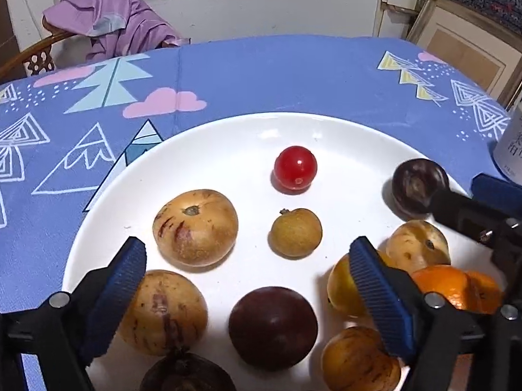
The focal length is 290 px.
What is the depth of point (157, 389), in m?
0.088
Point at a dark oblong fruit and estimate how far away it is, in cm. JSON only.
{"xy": [273, 323], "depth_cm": 10.3}
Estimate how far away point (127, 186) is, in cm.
16.8
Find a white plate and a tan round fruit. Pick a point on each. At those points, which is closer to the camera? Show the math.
White plate: at (228, 156), depth ≈ 20.9 cm
Tan round fruit: at (197, 227), depth ≈ 14.0 cm
Compare the depths: 14.0 < 20.9
Closer to the camera: tan round fruit
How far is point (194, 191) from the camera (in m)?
0.162
